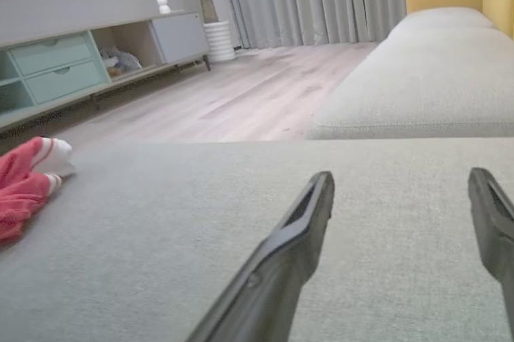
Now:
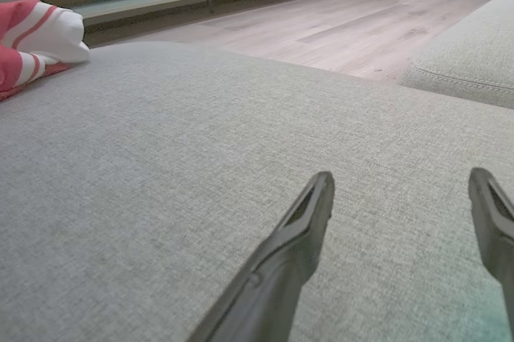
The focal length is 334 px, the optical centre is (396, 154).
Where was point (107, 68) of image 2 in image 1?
[101, 173]
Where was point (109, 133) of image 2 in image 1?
[149, 203]
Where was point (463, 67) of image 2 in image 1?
[348, 118]
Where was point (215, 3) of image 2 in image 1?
[99, 98]
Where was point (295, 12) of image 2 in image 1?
[189, 92]
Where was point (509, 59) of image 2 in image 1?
[376, 107]
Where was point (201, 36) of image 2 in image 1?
[96, 134]
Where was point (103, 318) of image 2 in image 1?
[215, 253]
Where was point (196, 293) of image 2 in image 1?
[248, 236]
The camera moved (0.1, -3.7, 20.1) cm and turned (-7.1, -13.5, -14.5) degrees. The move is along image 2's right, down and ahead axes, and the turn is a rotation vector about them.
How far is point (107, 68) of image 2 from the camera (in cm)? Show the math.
In image 1: (101, 173)
Lens distortion: too large to triangulate
Depth by eye ≈ 30.3 cm
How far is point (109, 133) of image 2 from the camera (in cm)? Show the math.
In image 1: (149, 203)
Lens distortion: too large to triangulate
Depth by eye ≈ 19.4 cm
